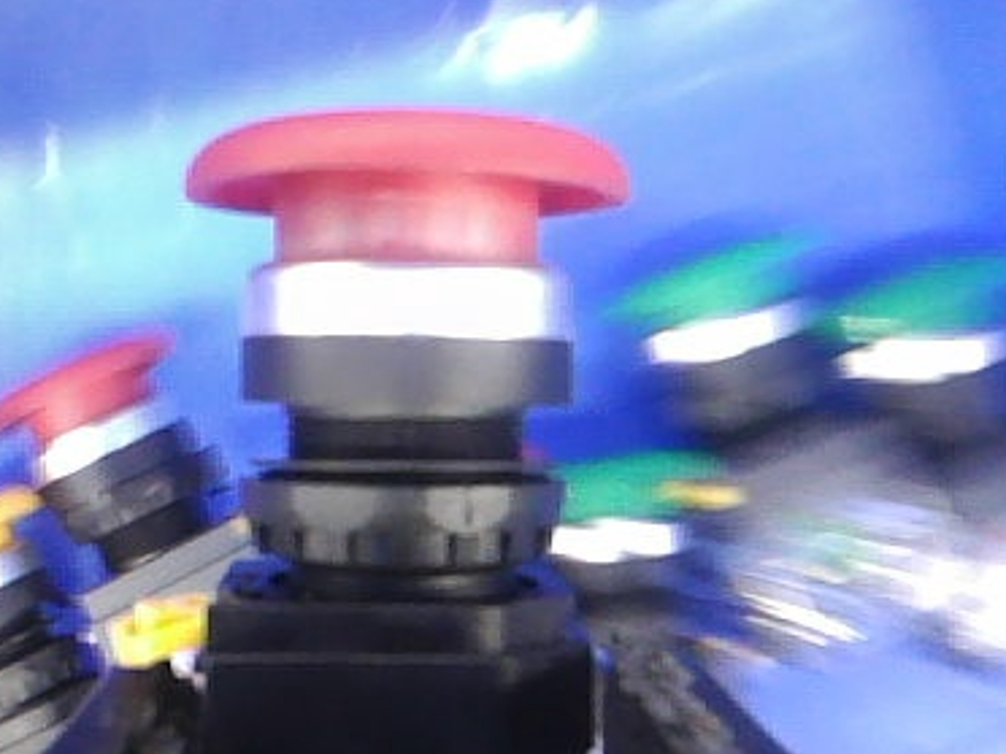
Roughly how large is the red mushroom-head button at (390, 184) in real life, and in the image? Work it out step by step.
Physical span ≈ 3.7 cm
Edges: (187, 182), (625, 188)
Span in the image = sqrt((625 - 187)^2 + (188 - 182)^2) = 438 px
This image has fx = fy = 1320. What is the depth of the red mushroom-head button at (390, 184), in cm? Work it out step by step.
Distance = focal length * physical span / span in the image = 1320 * 3.7 / 438 = 11.2 cm
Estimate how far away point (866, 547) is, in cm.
26.2
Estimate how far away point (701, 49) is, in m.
0.302
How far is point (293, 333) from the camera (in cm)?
11.1
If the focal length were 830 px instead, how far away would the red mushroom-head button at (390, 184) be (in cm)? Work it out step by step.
Distance = focal length * physical span / span in the image = 830 * 3.7 / 438 = 7.0 cm
